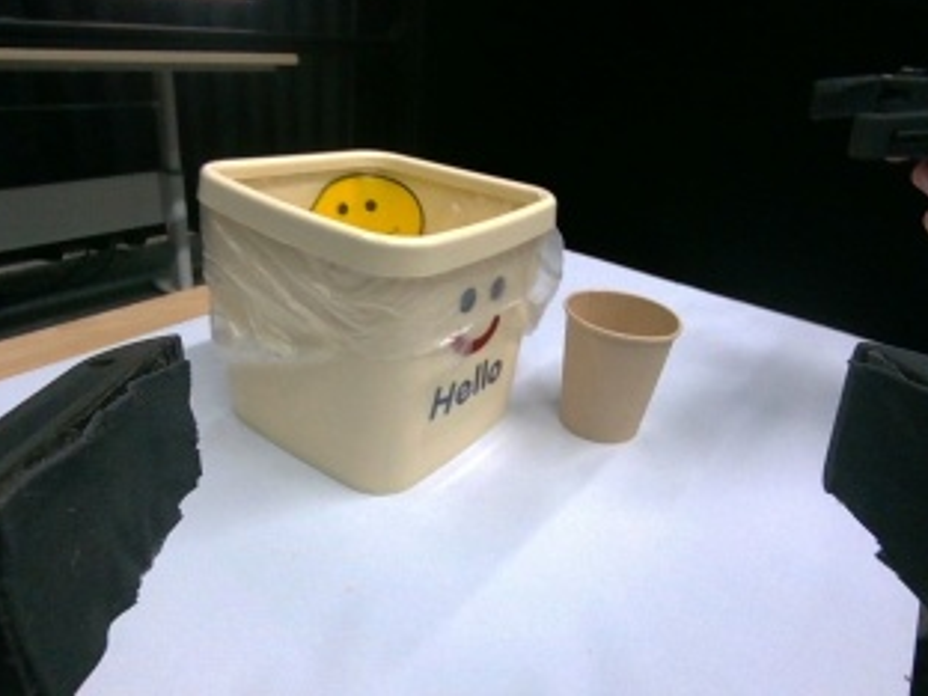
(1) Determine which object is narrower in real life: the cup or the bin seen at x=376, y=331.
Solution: the cup
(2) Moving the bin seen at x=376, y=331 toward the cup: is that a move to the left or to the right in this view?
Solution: right
